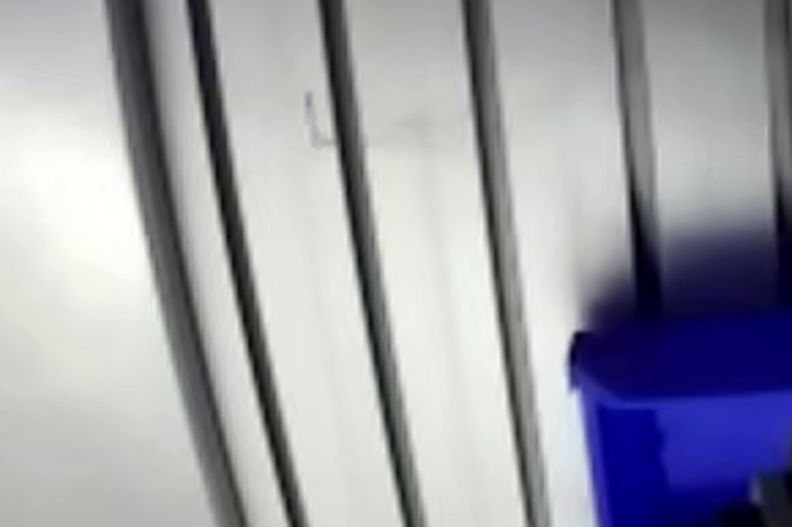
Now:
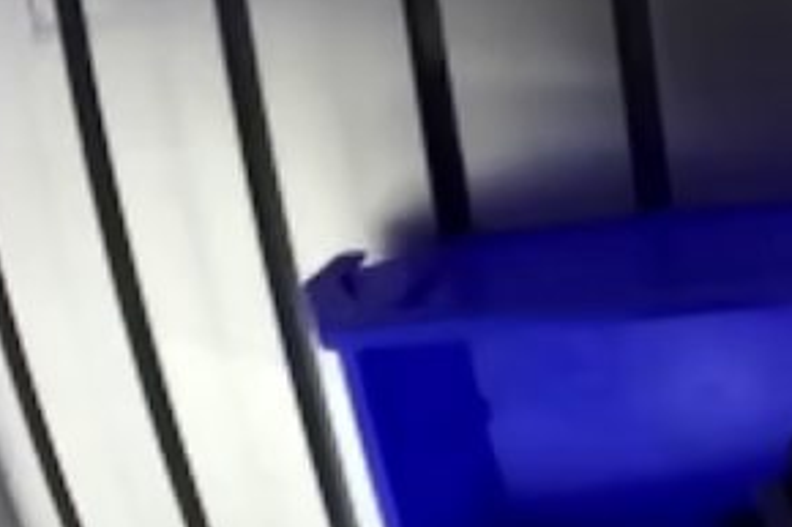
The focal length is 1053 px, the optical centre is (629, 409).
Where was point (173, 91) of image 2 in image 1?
[435, 197]
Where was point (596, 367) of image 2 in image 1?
[740, 410]
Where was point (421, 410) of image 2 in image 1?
[627, 440]
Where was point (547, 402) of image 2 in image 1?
[704, 434]
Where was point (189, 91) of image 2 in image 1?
[449, 199]
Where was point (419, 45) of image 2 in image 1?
[629, 179]
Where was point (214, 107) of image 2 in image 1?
[469, 213]
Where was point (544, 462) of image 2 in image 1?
[697, 475]
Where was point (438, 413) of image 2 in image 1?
[636, 442]
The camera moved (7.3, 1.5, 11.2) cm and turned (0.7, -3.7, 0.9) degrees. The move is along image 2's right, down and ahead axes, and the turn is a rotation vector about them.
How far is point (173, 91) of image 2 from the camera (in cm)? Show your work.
In image 1: (435, 197)
Lens distortion: too large to triangulate
Depth ~ 24.5 cm
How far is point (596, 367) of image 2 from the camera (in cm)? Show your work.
In image 1: (740, 410)
Lens distortion: small
Without the rotation = (740, 410) rotated by (-0.7, 3.7, -0.9) degrees = (809, 421)
Disparity in x = 809 - 596 = 213 px
Pixels from centre = 809 - 629 = 180 px
Depth = (focal length * move right - pixels from centre * move ahead) / disparity = (1053 * 7.3 - 180 * 11.2) / 213 = (7686.9 - 2016) / 213 = 5670.9 / 213 = 26.6 cm
